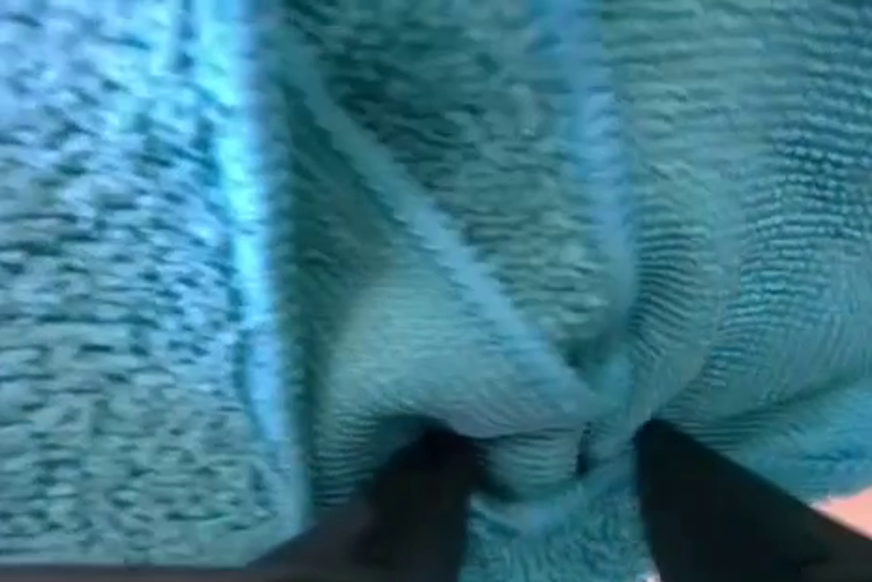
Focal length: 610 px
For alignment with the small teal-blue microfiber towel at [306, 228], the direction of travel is left.
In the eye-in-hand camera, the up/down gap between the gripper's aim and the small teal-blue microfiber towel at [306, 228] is 4 centimeters up.
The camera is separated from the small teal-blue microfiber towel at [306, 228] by 8 centimeters.
